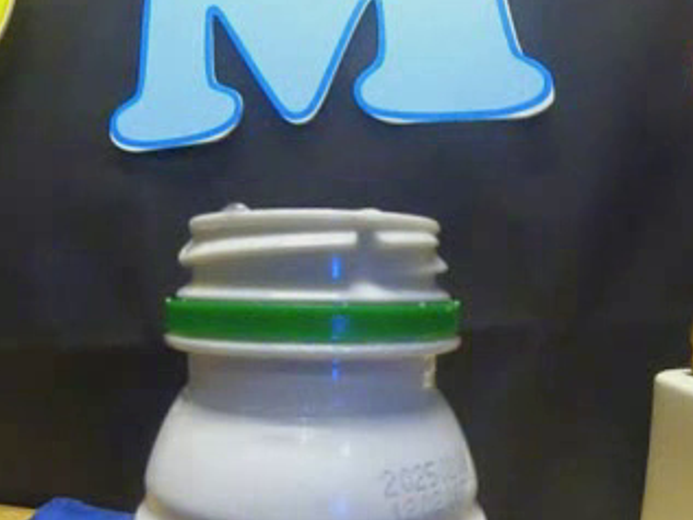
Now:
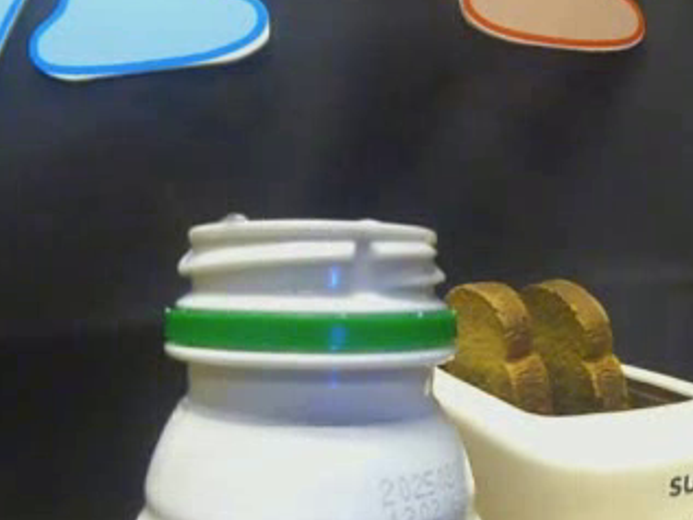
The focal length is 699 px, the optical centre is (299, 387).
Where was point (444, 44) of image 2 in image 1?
[685, 108]
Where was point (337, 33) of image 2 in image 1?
[601, 95]
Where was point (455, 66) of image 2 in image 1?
out of view
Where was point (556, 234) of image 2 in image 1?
out of view
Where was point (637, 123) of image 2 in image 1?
out of view
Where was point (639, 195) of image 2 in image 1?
out of view
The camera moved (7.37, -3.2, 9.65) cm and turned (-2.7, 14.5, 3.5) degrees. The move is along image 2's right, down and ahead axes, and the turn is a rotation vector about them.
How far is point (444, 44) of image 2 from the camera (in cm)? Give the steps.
Same point in image 1: (685, 108)
Lens distortion: too large to triangulate
Estimated depth ≈ 39.4 cm
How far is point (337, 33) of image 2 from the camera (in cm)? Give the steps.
Same point in image 1: (601, 95)
Lens distortion: too large to triangulate
Estimated depth ≈ 38.7 cm
